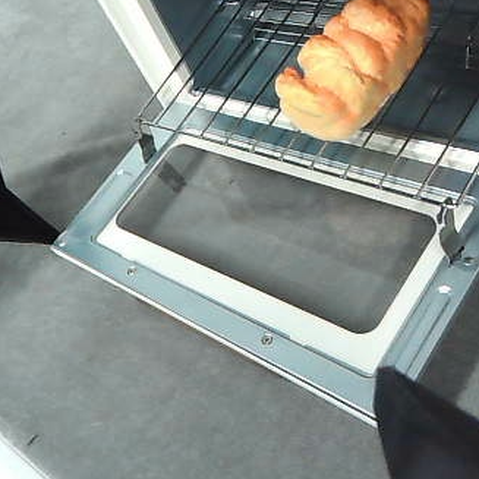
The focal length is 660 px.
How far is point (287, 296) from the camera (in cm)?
45.3
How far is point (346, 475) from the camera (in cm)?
37.0
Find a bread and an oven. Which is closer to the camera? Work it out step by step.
Bread: pixel (355, 65), depth ≈ 38.2 cm
Oven: pixel (328, 260), depth ≈ 45.5 cm
Compare the depths: 38.2 < 45.5
Closer: bread
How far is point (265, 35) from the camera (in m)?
0.55
